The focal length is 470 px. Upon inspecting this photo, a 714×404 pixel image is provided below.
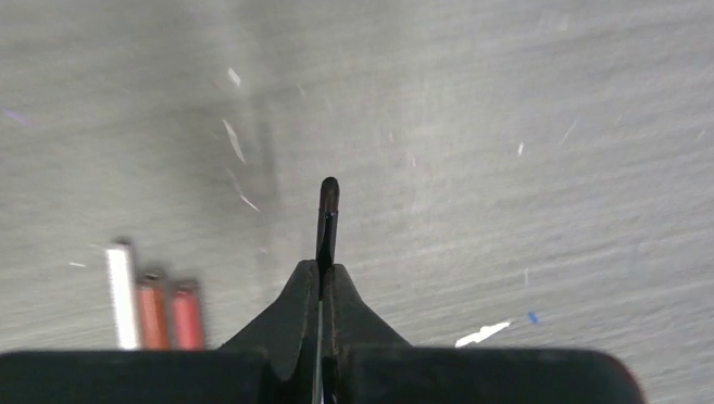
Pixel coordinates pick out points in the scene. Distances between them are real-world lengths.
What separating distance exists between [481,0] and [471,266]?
114 millimetres

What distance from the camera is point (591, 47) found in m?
0.202

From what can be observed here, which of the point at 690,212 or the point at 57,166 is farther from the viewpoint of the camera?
the point at 690,212

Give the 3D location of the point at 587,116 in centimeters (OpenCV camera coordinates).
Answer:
(10.0, -3.7, 21.0)

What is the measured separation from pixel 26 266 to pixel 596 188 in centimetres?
25.1

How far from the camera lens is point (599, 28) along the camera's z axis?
0.658ft

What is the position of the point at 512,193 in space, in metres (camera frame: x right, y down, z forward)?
(0.069, -0.003, 0.214)

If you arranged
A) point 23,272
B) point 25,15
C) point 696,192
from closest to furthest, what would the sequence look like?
point 25,15 < point 23,272 < point 696,192

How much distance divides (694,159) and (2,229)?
30.4 cm

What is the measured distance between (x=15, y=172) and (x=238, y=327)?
111 millimetres

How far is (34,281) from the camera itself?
18.8cm

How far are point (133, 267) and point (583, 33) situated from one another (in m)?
0.211

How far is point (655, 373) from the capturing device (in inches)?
10.19

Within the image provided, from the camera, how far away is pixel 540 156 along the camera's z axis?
212mm

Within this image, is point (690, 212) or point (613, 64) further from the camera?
point (690, 212)

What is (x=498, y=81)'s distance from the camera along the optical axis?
199 mm

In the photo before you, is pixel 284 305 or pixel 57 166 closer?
pixel 284 305

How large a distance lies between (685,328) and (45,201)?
313mm

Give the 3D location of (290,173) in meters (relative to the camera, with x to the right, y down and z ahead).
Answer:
(-0.028, -0.012, 0.194)

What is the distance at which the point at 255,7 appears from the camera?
0.574 feet

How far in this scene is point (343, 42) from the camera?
18.4 centimetres

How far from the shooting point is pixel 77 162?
178mm

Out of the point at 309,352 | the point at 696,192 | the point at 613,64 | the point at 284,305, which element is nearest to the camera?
the point at 309,352
